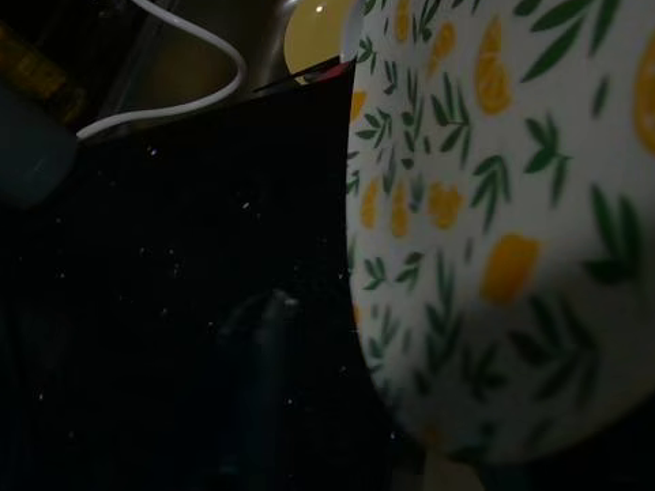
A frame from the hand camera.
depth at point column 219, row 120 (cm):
50
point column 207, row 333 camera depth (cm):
38
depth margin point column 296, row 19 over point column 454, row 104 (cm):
74
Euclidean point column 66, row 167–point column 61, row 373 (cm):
26
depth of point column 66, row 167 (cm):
61
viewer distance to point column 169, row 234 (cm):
46
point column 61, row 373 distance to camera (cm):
45
